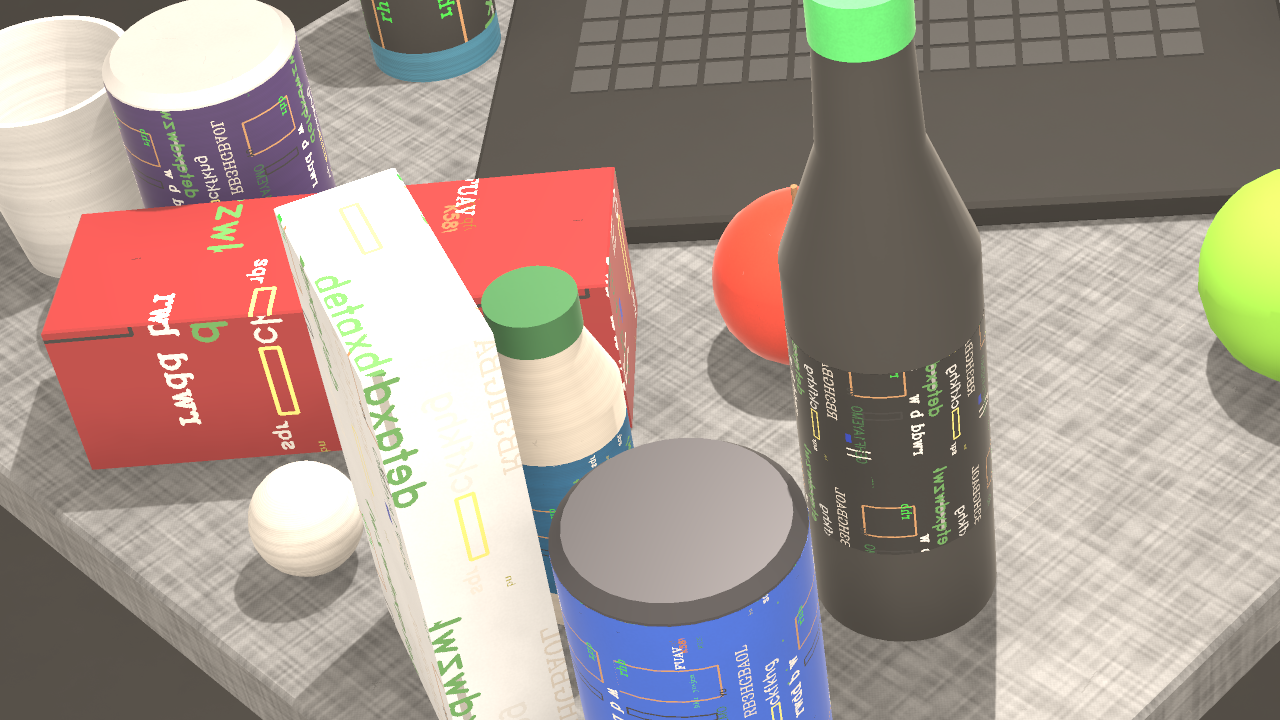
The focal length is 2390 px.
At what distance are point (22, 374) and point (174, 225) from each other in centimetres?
10.4

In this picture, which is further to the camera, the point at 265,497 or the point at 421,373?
the point at 265,497

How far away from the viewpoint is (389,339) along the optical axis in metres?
0.649

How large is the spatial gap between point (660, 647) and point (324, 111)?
1.525 ft

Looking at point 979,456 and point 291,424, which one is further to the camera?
point 291,424

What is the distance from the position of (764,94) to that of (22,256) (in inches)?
12.48

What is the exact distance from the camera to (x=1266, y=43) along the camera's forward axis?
97.9 cm

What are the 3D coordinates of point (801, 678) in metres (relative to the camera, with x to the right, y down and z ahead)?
(0.046, 0.091, 0.684)

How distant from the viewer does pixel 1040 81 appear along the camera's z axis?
0.979 m

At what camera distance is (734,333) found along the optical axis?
0.869m

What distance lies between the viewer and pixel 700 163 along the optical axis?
0.967 metres

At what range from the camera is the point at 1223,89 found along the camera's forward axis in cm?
95.9

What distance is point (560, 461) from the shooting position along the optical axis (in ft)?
2.457

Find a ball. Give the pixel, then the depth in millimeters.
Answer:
[305,519], 805 millimeters

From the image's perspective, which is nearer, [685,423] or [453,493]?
[453,493]

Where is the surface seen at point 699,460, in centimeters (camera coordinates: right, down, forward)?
(1.7, 2.9, 68.9)

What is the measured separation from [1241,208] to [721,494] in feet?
0.805

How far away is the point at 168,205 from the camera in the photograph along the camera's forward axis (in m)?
0.908

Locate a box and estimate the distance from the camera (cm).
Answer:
(429,451), 66.2 cm
